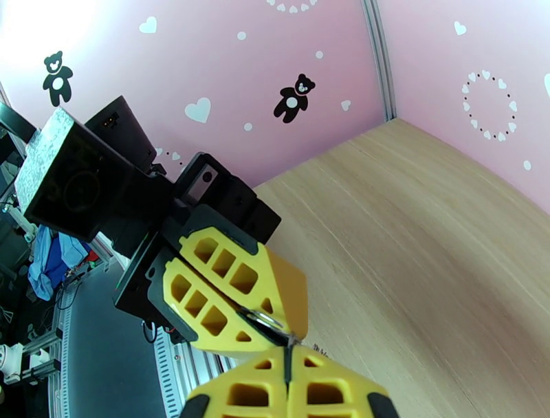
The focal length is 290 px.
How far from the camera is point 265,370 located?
0.07 meters

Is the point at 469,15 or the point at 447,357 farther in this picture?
the point at 469,15

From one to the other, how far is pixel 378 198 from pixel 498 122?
354mm

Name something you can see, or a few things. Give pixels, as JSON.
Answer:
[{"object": "keyring", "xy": [262, 318]}]

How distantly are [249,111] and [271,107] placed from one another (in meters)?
0.07

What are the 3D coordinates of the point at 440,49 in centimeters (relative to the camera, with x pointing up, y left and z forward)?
(41.1, -38.5, 53.5)

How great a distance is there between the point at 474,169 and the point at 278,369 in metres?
0.71

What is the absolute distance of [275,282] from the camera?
10.8 centimetres

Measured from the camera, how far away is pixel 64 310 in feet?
2.09

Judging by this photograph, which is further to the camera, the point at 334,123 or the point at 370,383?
the point at 334,123

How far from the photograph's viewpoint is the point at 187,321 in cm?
11.2

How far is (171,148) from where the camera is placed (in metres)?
0.71

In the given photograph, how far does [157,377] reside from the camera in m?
0.44

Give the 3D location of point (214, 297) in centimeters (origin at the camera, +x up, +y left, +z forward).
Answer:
(-3.3, 2.9, 11.2)

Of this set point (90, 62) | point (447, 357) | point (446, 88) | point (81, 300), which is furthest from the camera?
point (81, 300)

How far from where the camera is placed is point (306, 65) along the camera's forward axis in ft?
2.39

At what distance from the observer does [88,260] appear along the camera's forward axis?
2.554 feet

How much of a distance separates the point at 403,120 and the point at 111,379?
3.479 ft
